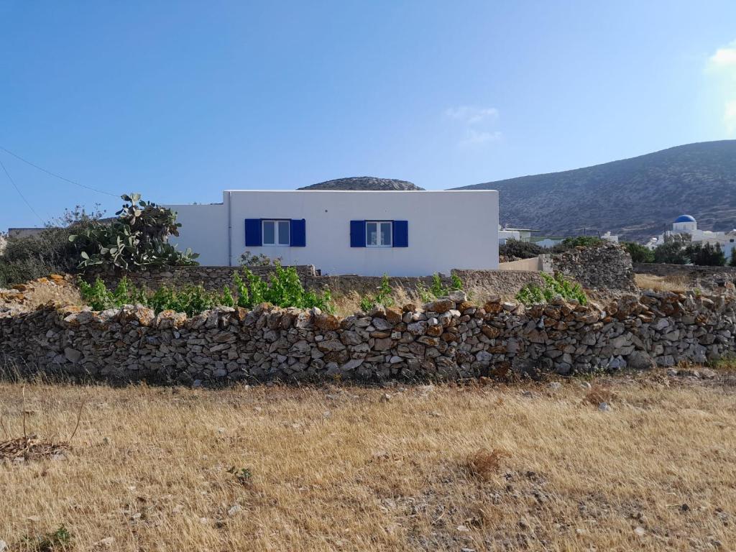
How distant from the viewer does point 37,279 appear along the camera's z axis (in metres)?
11.9

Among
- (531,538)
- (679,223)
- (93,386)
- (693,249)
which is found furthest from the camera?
(679,223)

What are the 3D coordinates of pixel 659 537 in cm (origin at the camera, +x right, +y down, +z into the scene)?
(165, 148, 276)

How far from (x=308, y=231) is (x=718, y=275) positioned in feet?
65.5

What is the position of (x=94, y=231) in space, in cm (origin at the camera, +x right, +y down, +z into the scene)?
(-787, -127, 1402)

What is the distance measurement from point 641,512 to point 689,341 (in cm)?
504

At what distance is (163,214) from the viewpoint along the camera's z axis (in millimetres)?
14938

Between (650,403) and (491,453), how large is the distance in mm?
2594

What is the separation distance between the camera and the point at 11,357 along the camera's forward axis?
779 centimetres

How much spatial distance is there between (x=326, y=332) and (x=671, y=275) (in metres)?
25.1

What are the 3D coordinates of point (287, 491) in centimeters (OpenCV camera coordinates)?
(-55, 149, 336)

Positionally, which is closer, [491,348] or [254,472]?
[254,472]

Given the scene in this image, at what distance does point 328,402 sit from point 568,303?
3550mm

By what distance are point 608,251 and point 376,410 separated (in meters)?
19.1

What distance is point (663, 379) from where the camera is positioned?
623cm

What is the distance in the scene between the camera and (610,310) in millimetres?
6793

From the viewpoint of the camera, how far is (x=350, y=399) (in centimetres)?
580

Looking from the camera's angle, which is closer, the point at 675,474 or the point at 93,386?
the point at 675,474

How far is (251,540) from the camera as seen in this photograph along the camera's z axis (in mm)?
2789

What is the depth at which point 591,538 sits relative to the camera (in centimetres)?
275

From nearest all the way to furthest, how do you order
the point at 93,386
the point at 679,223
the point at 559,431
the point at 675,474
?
1. the point at 675,474
2. the point at 559,431
3. the point at 93,386
4. the point at 679,223

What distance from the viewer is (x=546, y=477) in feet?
11.6

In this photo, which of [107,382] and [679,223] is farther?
[679,223]
